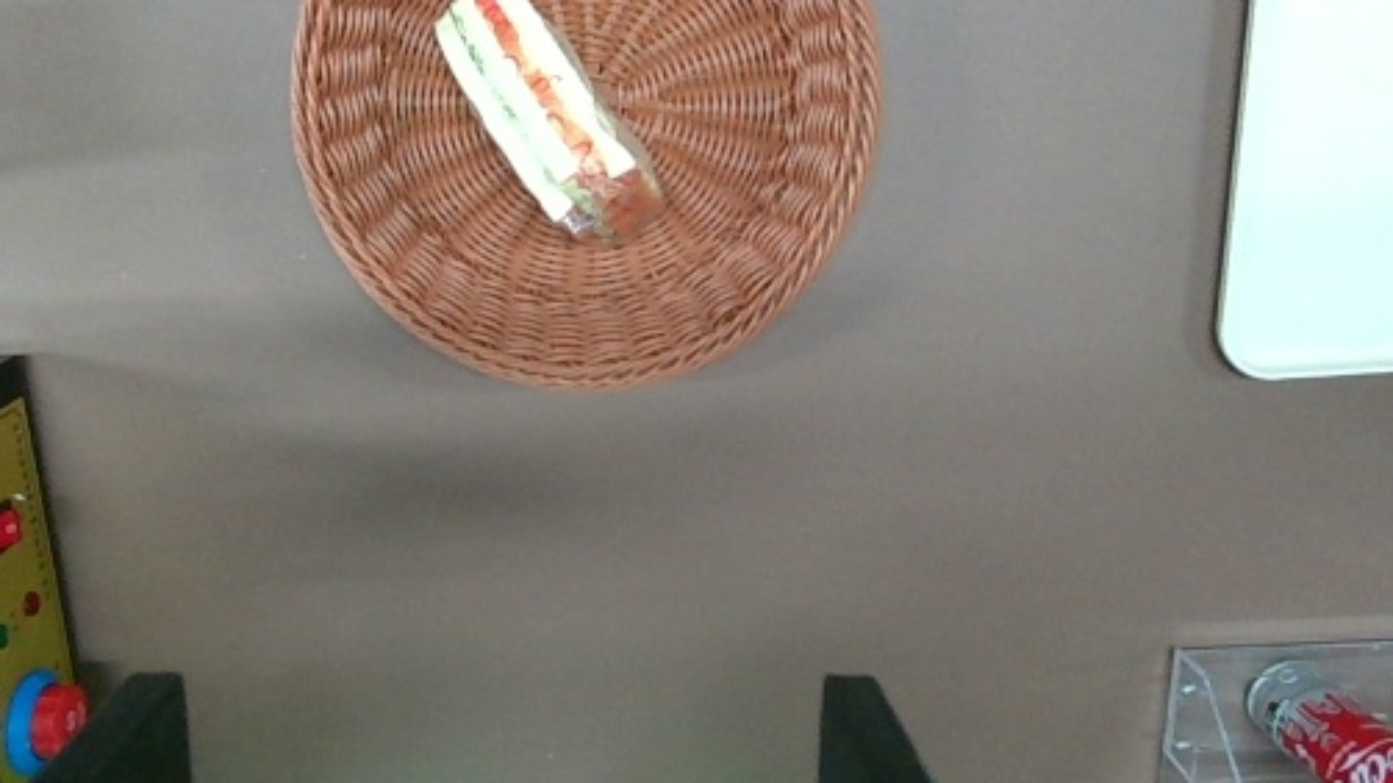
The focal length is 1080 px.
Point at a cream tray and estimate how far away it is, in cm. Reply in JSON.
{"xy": [1366, 140], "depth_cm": 59.1}
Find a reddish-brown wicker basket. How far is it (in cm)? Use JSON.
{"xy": [395, 226], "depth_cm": 58.1}
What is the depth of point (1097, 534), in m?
0.656
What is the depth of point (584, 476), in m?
0.646
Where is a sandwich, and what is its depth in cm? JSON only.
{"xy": [545, 104], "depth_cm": 49.3}
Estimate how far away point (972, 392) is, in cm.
63.2
